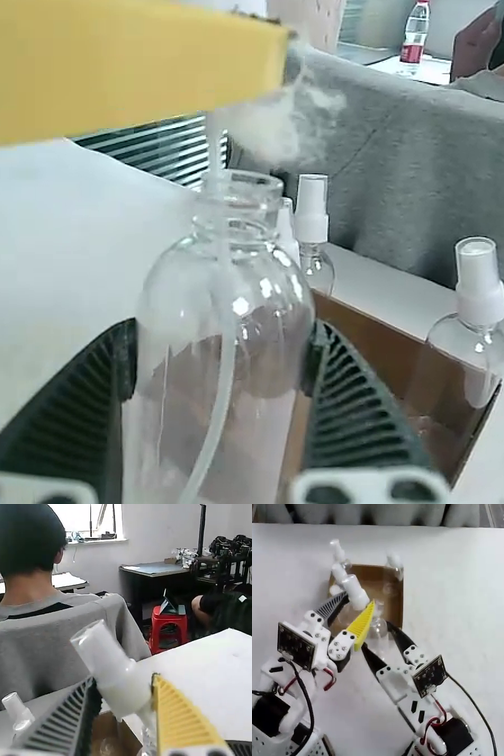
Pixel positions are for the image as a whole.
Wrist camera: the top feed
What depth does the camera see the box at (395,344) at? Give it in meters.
0.363m.
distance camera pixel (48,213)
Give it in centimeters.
58.4cm.
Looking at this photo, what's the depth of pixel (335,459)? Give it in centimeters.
8.6cm.
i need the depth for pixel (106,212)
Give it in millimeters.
609mm.
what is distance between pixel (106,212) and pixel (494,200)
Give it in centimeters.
42.0cm.
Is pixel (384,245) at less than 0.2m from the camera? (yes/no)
No.
